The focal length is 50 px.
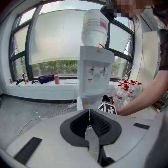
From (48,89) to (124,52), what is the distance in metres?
1.89

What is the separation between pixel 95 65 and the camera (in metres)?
0.36

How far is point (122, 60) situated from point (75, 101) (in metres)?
1.54

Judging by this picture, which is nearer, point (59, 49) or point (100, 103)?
point (100, 103)

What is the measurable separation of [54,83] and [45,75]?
47.3cm

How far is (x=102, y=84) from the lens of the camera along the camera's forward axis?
46.3cm

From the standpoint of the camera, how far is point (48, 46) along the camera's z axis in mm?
752

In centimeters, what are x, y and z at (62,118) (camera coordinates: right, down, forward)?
(-3.3, 5.1, 6.4)

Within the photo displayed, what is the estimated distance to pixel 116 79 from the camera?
3.771 ft

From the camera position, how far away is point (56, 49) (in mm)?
800

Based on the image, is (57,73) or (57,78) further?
(57,73)

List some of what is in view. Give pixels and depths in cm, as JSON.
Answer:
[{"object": "dispenser", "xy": [94, 75], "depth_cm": 40.8}]

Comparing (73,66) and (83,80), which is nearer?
(83,80)

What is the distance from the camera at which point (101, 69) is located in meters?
0.39

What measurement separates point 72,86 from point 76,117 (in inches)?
27.67

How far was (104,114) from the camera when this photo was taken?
0.249 feet

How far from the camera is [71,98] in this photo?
837mm

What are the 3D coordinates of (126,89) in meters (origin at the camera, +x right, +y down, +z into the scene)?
(0.554, 0.066, 0.516)
